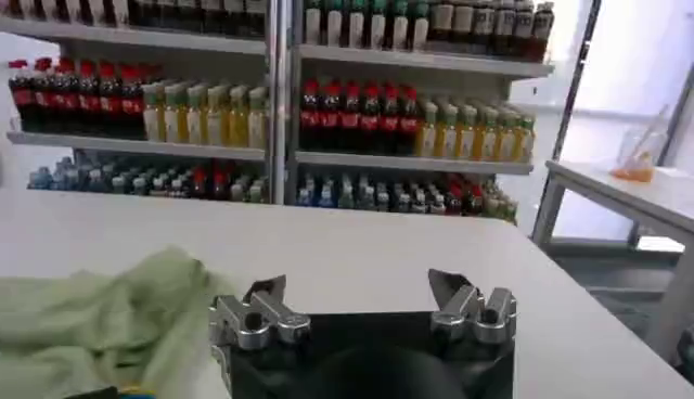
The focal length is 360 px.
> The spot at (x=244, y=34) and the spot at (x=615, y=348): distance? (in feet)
about 4.3 ft
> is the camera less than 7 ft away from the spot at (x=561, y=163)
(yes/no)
yes
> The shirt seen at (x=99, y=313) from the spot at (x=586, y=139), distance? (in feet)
about 7.6 ft
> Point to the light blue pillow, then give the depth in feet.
I can't spot any light blue pillow.
